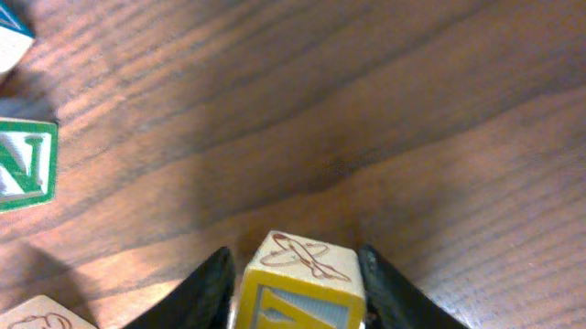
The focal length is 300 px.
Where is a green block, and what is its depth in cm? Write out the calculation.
Location: (27, 136)
Endpoints: (28, 121), (28, 206)
Apparent span = 206 - 121 = 85 px
Real span ~ 3.0 cm
Depth = focal length * real span / apparent span = 300 * 3.0 / 85 = 10.6 cm
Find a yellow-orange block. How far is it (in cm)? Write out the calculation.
Location: (302, 291)
Endpoints: (243, 280), (362, 280)
Apparent span = 362 - 243 = 119 px
Real span ~ 3.1 cm
Depth = focal length * real span / apparent span = 300 * 3.1 / 119 = 7.8 cm
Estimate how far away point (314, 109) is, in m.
0.097
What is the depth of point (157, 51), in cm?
10.3
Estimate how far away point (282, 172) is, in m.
0.099
